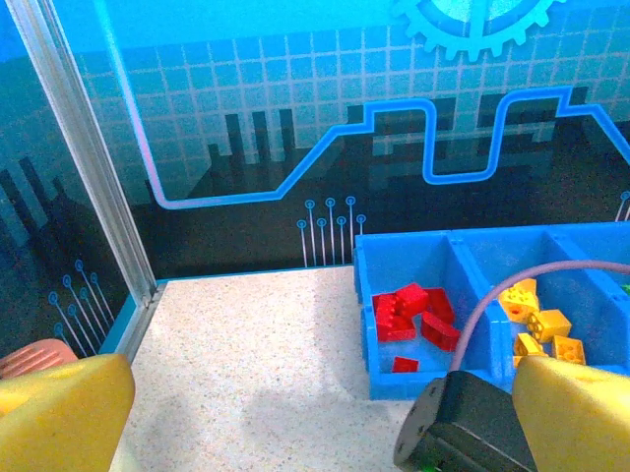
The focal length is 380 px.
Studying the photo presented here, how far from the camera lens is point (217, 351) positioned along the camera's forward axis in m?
0.576

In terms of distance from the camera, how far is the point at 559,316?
0.535 meters

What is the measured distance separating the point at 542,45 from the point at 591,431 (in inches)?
26.42

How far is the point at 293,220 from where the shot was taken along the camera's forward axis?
708 millimetres

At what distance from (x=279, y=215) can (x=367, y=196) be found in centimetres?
16.4

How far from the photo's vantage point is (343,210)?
70.2cm

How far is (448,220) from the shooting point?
72.4cm

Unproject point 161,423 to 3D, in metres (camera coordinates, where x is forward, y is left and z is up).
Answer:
(0.481, 0.194, -0.238)

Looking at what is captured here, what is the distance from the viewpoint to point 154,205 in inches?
26.71

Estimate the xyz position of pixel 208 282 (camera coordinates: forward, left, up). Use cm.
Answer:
(72.1, 20.1, -8.9)

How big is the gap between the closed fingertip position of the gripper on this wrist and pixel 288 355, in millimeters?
489

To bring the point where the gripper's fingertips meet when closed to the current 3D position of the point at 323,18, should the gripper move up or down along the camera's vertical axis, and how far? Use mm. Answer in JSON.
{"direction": "up", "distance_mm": 345}

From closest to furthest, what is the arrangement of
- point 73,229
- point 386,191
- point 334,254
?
point 73,229
point 386,191
point 334,254

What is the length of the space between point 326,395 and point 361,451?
0.085 metres

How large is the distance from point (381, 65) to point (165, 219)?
45.2 cm

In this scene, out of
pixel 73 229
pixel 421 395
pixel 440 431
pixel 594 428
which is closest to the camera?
pixel 594 428

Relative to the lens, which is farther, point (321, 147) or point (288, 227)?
point (288, 227)

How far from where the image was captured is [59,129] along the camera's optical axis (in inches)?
21.52

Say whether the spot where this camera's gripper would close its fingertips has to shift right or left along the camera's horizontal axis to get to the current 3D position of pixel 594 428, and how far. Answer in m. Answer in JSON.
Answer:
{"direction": "right", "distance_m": 0.048}

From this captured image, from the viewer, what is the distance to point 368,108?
24.08 inches

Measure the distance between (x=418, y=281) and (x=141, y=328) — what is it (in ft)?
1.534

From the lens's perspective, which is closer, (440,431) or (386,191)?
(440,431)

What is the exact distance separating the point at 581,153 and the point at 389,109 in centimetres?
35.8

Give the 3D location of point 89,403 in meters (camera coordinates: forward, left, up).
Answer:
(0.078, 0.046, -0.035)

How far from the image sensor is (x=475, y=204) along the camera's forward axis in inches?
27.88

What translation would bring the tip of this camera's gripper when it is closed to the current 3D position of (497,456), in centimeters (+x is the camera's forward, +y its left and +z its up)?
(8.7, -8.5, -7.1)

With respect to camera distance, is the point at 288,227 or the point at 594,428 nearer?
the point at 594,428
